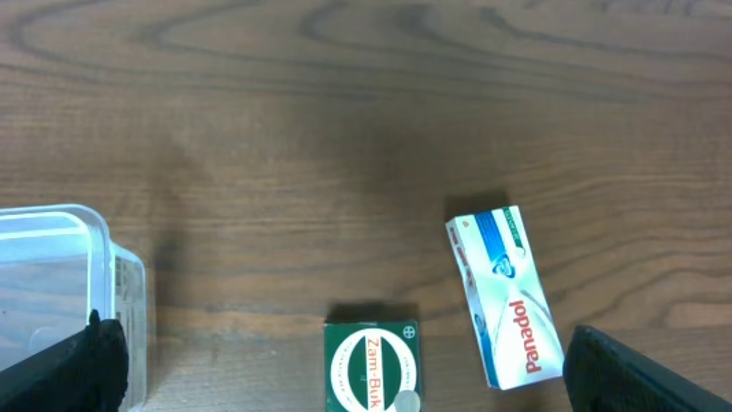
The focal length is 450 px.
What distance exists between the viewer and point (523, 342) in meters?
0.303

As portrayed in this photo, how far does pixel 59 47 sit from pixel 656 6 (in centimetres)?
54.1

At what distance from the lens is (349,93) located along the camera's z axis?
36.6 cm

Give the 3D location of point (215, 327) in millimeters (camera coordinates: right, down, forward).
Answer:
(-105, 85, 307)

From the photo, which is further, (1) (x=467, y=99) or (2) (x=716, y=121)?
(2) (x=716, y=121)

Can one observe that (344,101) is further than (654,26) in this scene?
No

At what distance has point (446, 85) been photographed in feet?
1.250

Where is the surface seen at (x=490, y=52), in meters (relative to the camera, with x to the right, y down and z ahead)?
(0.110, -0.136, 0.396)

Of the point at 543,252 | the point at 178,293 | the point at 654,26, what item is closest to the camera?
the point at 178,293

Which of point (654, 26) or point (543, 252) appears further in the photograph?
point (654, 26)

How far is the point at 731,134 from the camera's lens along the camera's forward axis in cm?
40.9

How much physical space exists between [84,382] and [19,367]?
0.043 ft

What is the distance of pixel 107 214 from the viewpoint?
0.315 m

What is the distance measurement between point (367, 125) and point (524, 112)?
13.8 centimetres

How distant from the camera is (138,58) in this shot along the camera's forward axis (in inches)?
13.72

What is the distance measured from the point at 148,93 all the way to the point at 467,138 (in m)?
0.260

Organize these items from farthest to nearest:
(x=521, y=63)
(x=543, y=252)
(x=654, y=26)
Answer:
(x=654, y=26), (x=521, y=63), (x=543, y=252)

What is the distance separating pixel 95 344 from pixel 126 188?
274mm

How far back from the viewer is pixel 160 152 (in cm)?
33.2

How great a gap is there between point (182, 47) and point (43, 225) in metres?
0.196

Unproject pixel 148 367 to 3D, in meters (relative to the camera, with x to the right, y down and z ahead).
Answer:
(-0.148, 0.110, 0.295)

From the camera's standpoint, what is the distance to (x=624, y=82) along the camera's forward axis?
1.339ft

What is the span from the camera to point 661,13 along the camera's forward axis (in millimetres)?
435
